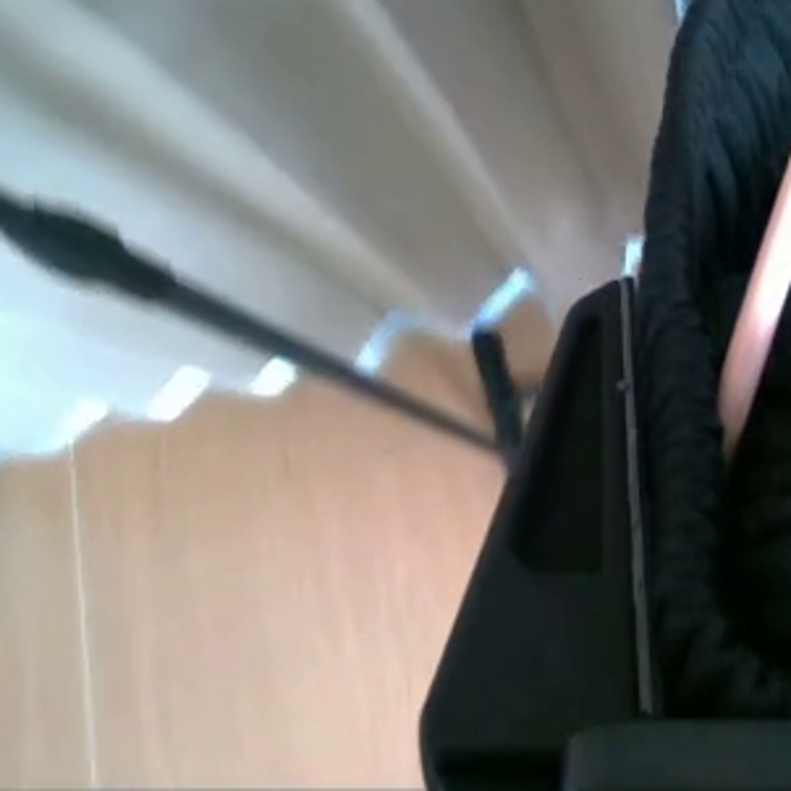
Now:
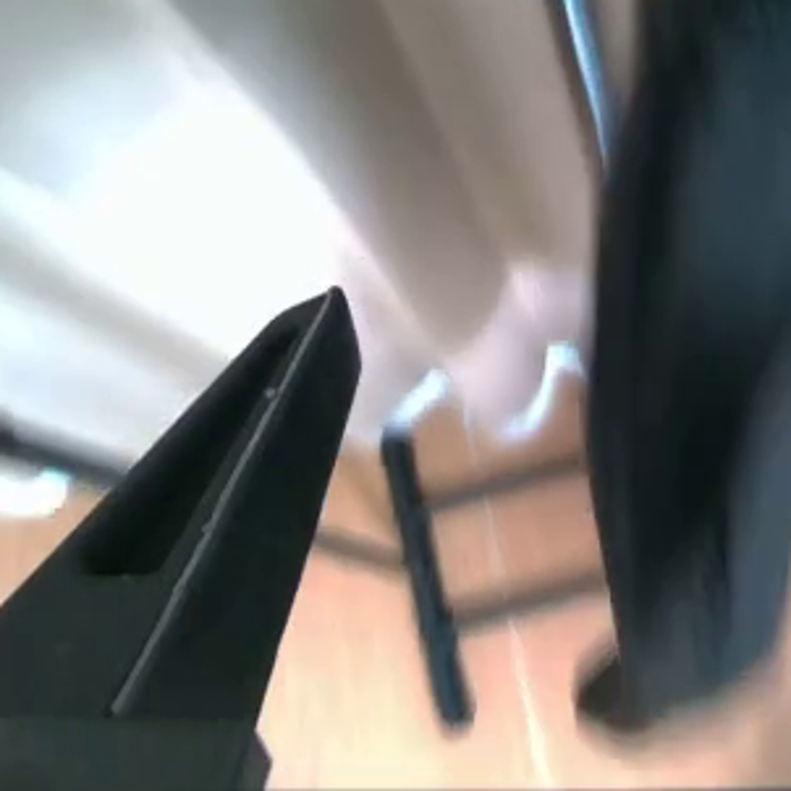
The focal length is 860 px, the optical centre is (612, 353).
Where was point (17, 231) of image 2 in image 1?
[145, 126]
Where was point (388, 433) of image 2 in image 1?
[478, 330]
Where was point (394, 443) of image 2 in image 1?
[484, 340]
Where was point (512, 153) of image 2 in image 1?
[591, 33]
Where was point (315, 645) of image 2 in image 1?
[420, 528]
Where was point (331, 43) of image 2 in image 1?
out of view
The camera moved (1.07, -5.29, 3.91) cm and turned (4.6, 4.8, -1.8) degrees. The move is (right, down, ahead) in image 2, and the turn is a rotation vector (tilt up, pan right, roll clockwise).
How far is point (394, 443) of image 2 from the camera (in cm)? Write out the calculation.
In image 1: (484, 340)
Lens distortion: small
Corrected for the turn = (484, 340) rotated by (-4.6, -4.8, 1.8) degrees = (408, 404)
Parallax in y = 404 - 443 = -39 px
Pixels from centre = 404 - 353 = 51 px
Depth = (focal length * move down - pixels from centre * move ahead) / parallax = (860 * (-5.29) - 51 * 3.91) / (-39) = (-4549.4 - 199.41) / (-39) = -4748.81 / (-39) = 121.8 cm
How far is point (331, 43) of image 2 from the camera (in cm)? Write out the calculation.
In image 1: out of view, so can't triangulate
Estimated depth: about 56.8 cm
